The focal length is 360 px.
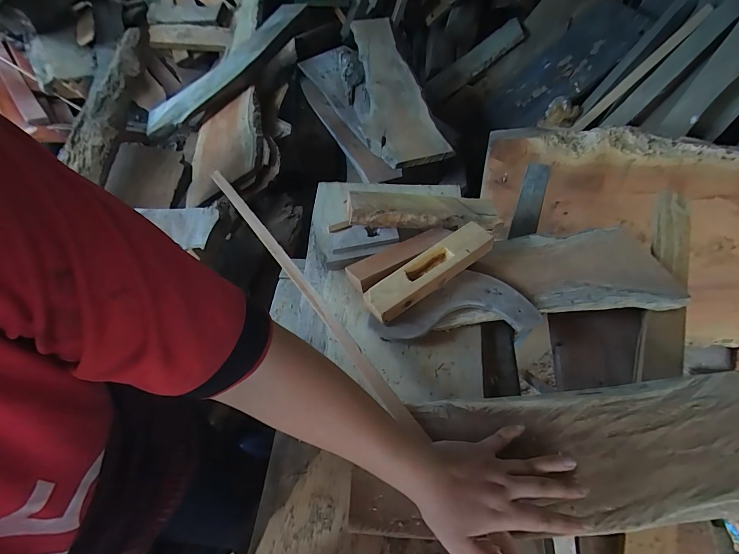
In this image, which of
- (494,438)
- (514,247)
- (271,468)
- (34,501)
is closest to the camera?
(34,501)

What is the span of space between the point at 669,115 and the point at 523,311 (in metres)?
1.011

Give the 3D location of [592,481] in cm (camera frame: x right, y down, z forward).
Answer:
(21.8, 20.0, 35.0)

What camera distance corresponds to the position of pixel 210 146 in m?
1.538

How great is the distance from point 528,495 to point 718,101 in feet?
4.280

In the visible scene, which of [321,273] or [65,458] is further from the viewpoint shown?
[321,273]

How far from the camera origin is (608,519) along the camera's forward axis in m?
0.333

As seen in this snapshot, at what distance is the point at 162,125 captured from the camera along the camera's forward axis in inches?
69.25

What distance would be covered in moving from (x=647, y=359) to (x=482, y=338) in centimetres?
23.5

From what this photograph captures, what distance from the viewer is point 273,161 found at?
1.375 m

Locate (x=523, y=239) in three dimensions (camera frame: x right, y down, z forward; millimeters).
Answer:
(249, -60, 578)

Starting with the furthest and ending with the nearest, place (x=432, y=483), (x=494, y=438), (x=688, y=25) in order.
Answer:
(x=688, y=25) > (x=494, y=438) > (x=432, y=483)

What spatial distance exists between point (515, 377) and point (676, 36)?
46.93 inches

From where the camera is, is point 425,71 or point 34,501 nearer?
point 34,501

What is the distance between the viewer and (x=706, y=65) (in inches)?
38.37

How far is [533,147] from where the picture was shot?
33.73 inches

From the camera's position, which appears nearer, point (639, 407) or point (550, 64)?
point (639, 407)

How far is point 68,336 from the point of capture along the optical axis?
7.08 inches

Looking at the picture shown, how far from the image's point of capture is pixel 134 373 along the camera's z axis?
20.0 centimetres

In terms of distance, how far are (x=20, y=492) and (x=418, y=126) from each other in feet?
4.011

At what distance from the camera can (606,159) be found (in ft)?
2.760

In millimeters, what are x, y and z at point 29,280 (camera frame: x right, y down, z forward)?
(-143, 2, 150)

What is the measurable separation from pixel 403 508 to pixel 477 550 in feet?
0.248
